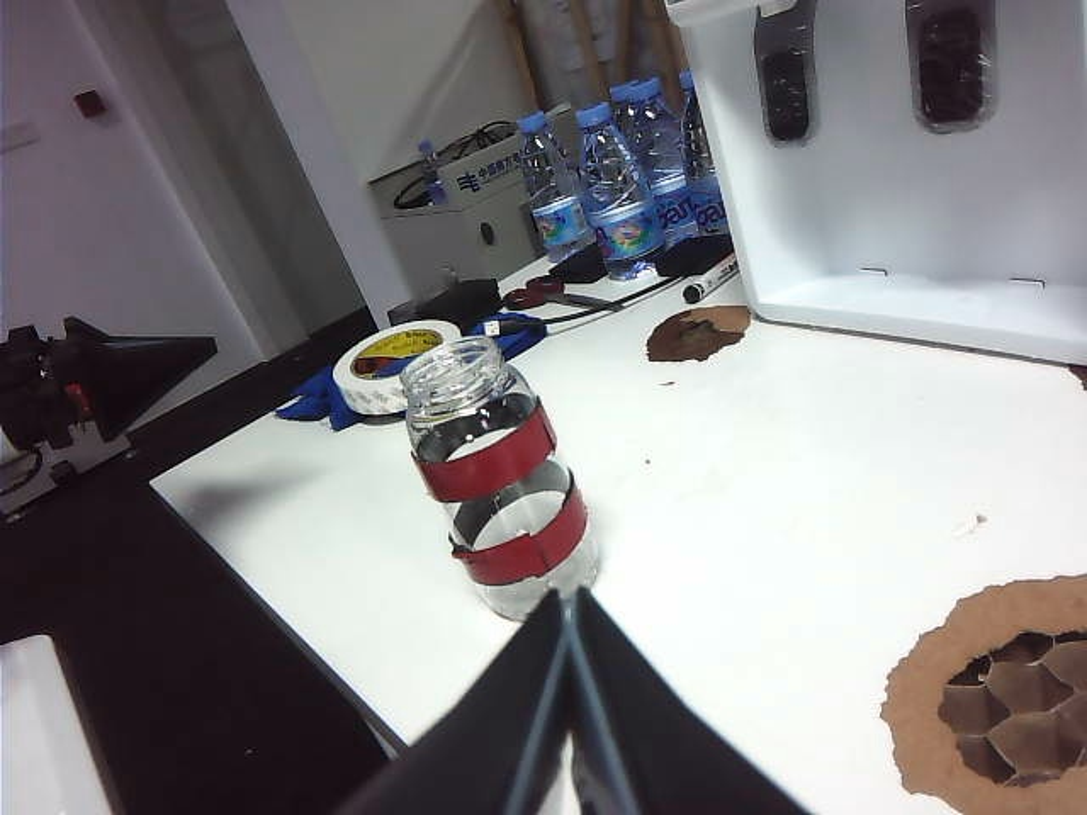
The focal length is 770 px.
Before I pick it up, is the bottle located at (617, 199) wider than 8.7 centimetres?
no

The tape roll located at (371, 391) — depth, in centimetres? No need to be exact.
63

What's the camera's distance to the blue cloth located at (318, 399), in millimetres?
731

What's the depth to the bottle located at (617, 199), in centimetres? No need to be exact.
73

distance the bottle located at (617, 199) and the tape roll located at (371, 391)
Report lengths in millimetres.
297

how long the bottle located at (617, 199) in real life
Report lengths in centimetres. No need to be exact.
16

